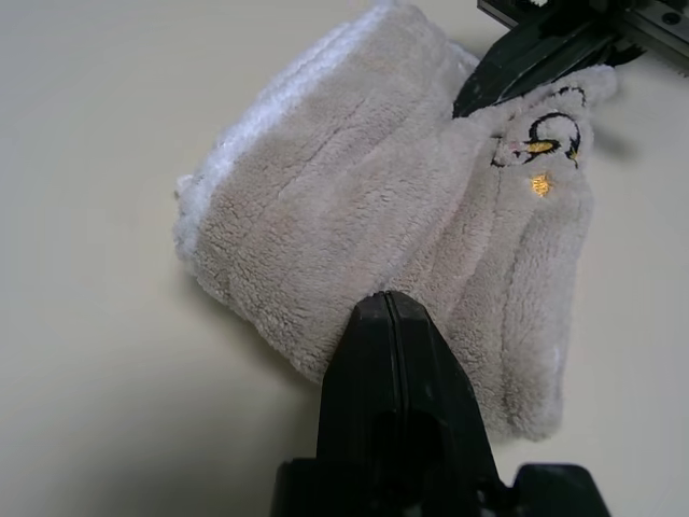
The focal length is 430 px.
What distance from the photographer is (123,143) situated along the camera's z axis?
6.80 inches

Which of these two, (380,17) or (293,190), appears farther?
(380,17)

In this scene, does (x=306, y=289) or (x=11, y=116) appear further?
(x=11, y=116)

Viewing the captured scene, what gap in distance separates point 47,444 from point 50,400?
0.46 inches

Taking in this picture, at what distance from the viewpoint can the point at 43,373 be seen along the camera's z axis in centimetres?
11.5

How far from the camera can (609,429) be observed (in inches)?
4.62

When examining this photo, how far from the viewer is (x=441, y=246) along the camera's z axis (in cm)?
12.2

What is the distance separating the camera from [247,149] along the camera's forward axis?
0.368 feet

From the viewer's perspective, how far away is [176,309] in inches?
4.99

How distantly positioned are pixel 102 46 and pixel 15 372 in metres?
0.176

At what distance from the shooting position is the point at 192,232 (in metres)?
0.109

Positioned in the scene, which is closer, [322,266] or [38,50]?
[322,266]

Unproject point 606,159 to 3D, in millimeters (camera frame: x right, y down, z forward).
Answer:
(115, -45, 184)

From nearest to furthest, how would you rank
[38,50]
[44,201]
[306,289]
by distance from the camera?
[306,289], [44,201], [38,50]

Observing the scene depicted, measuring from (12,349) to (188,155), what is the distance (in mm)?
90

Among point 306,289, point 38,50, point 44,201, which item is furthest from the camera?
point 38,50

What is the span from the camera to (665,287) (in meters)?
0.146

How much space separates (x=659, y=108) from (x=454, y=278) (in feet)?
0.581

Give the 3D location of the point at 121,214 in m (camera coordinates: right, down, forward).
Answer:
(-0.080, -0.017, 0.151)

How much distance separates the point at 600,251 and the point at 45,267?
192mm

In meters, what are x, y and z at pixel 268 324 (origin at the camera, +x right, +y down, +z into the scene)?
(-0.020, 0.016, 0.109)

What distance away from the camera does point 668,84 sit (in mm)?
224

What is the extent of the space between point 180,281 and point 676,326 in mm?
161
